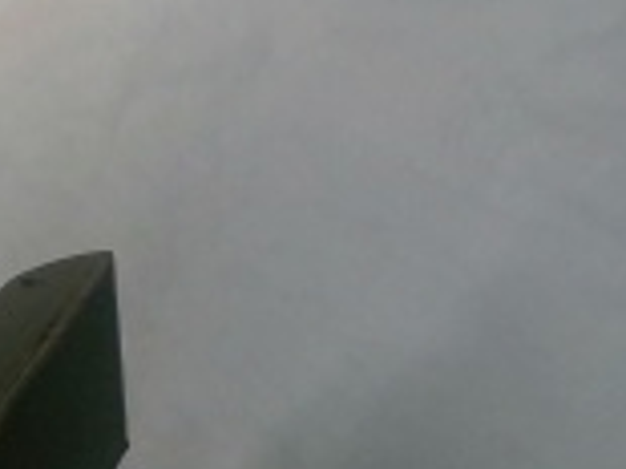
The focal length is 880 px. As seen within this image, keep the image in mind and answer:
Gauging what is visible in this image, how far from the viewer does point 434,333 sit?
14.9cm

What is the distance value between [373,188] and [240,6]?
0.06m

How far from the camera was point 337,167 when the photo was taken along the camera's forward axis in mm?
168

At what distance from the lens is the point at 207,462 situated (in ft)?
0.45

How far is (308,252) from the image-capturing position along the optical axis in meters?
0.16

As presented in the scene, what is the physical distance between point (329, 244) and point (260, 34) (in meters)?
0.06

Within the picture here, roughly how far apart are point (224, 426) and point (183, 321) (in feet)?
0.07

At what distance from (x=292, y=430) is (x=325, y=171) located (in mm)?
52

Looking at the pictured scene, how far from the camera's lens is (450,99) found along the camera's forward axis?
0.18 meters

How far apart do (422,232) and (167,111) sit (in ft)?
0.19

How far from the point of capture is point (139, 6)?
0.19m

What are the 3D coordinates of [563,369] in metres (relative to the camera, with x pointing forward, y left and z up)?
(0.144, -0.042, -0.023)

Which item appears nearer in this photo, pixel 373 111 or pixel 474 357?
pixel 474 357

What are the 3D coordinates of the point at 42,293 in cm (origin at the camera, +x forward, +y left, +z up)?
(8.7, 2.7, -0.6)

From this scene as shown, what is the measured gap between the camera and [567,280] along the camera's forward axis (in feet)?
0.50

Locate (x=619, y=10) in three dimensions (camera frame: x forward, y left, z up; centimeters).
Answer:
(19.1, -6.7, 4.9)

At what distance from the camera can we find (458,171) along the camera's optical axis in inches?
6.60

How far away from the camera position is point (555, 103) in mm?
177

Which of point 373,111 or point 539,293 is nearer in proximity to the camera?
point 539,293

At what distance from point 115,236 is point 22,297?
0.07 m
